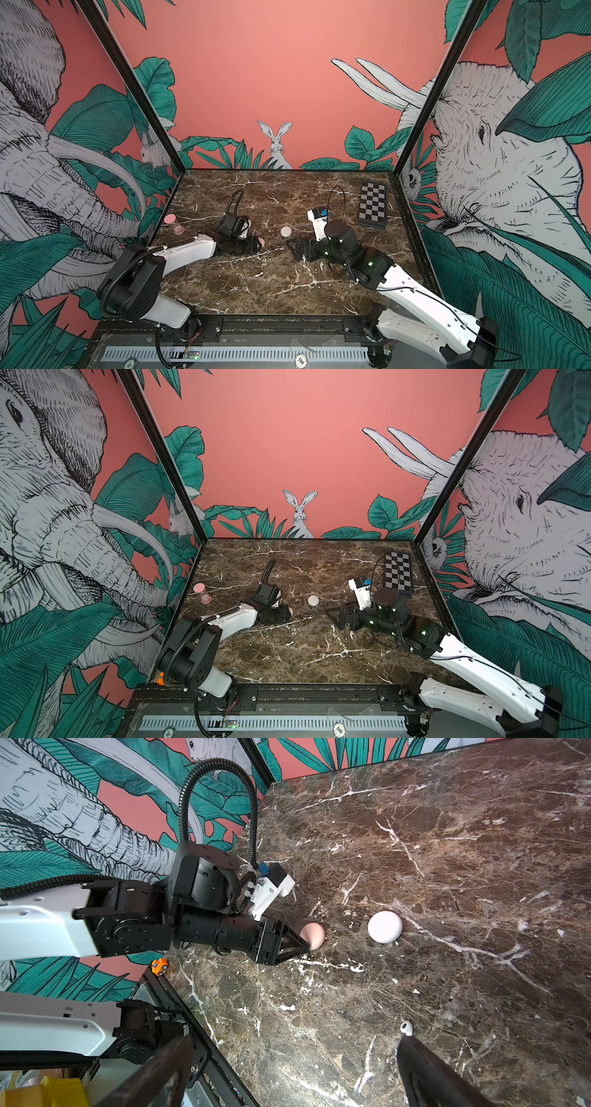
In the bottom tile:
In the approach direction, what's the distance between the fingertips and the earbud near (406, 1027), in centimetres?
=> 11.9
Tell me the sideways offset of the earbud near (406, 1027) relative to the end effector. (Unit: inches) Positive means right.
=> +5.8
